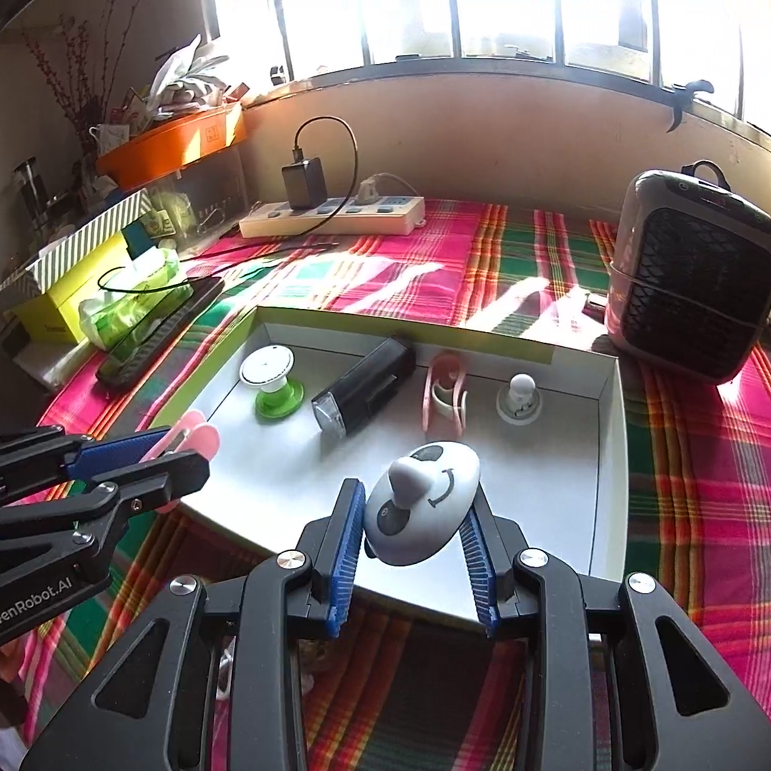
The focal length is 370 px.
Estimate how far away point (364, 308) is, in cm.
28.0
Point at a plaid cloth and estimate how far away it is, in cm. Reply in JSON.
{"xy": [701, 472], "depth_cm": 15.9}
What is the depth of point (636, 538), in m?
0.143
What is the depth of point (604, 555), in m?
0.125
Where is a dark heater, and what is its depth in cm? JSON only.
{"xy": [698, 261], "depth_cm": 14.8}
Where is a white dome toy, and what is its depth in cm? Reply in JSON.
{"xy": [417, 504], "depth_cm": 9.8}
